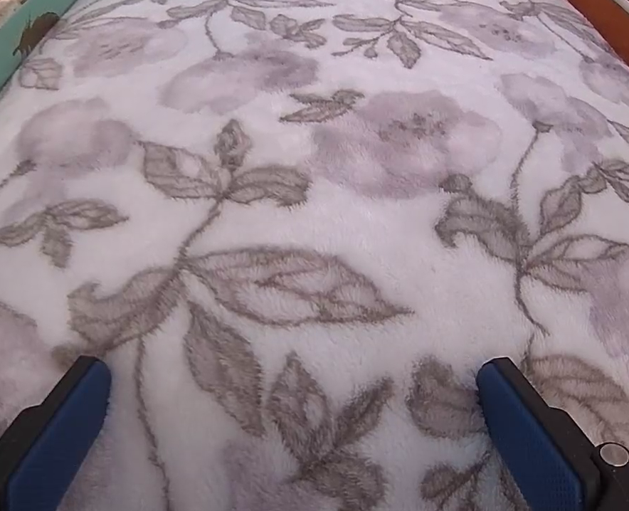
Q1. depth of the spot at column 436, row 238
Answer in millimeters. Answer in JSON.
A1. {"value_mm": 128}

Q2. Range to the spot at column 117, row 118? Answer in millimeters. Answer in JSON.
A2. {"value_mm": 159}

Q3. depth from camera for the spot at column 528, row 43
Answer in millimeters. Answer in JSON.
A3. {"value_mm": 209}

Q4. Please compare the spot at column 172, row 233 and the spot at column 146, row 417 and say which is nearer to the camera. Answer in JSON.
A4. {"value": "spot at column 146, row 417"}

